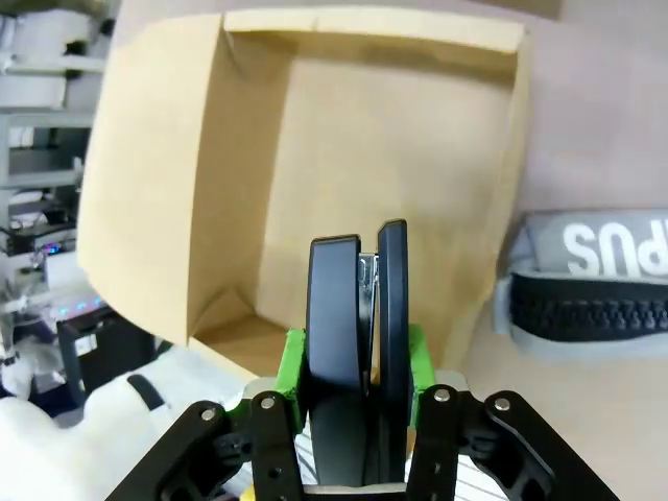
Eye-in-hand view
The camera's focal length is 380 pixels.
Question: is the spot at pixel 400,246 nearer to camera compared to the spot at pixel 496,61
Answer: yes

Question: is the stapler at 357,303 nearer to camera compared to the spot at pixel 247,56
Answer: yes

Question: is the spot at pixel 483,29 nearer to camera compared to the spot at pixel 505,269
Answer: yes

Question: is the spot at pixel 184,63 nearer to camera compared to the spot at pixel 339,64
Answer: yes

